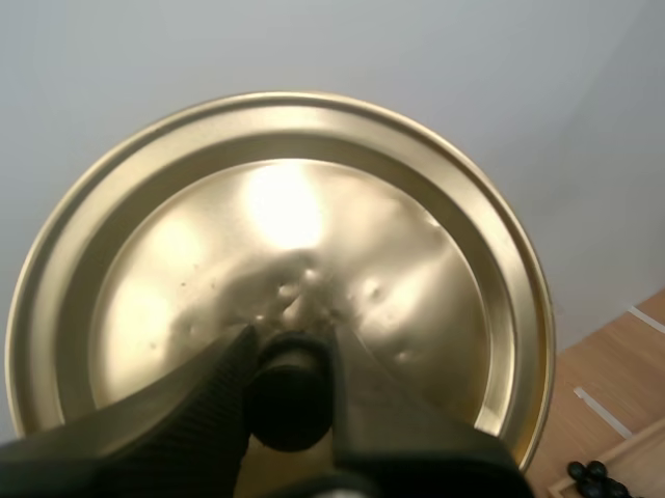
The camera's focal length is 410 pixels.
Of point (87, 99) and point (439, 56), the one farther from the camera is point (439, 56).
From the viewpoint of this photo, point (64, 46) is 28 cm away.
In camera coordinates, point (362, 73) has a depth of 34 cm.
